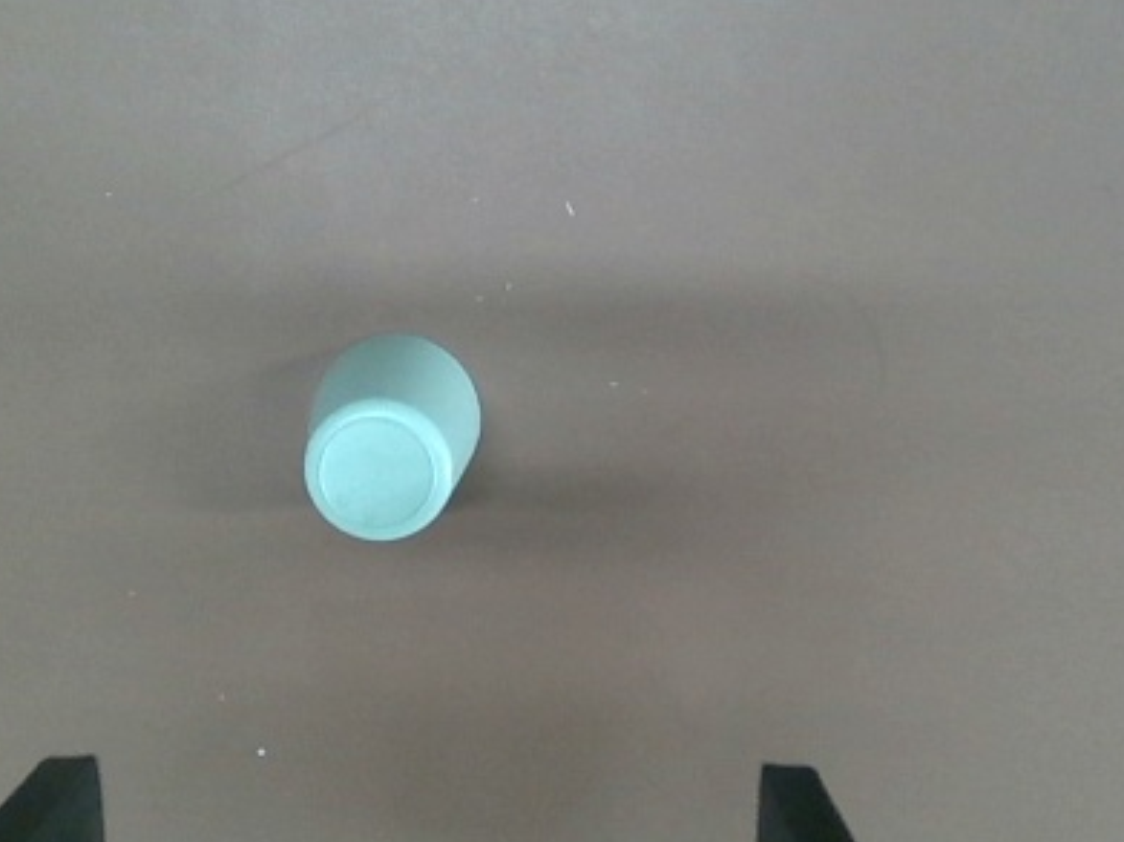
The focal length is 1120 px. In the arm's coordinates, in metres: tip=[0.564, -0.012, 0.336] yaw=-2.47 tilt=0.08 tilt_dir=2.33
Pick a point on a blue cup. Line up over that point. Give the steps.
Blue cup: pixel (398, 412)
Spot straight below the gripper: (478, 369)
Offset right in the image ≈ -0.029 m
Offset up in the image ≈ 0.001 m
Image right, in the arm's axes = (cos(yaw), sin(yaw)) = (cos(-2.47), sin(-2.47)) = (-0.783, -0.622)
Image up, in the arm's axes = (-sin(yaw), cos(yaw)) = (0.622, -0.783)
Move = offset right · image right + offset up · image up = -0.029 · (-0.783, -0.622) + 0.001 · (0.622, -0.783) = (0.023, 0.017) m
New position = tip + move = (0.564, -0.012) + (0.023, 0.017) = (0.587, 0.005) m
Length of the move = √(0.023² + 0.017²) = 0.029 m
Lined up before moving (within 0.02 m)? 0.029 ≥ 0.02, so no
